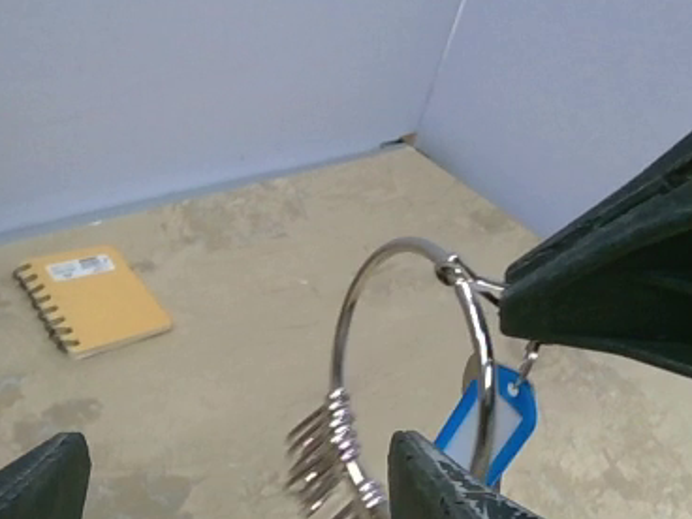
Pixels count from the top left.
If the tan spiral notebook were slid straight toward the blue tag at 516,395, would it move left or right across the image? right
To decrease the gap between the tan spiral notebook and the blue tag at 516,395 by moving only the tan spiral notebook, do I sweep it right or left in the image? right
